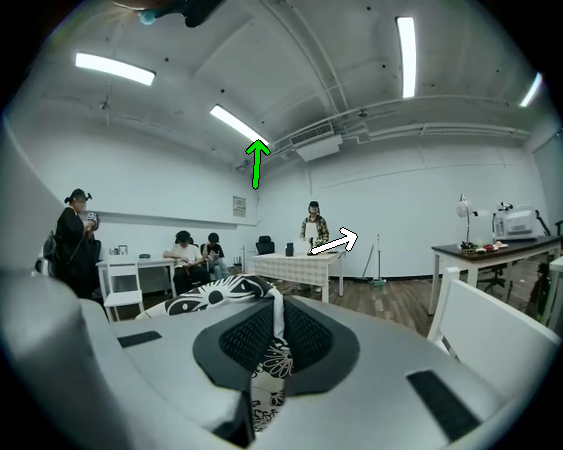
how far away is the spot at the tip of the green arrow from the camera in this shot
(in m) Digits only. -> 2.24
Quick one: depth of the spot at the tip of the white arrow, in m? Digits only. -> 2.52
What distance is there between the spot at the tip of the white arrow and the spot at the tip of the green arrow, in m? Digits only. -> 2.67
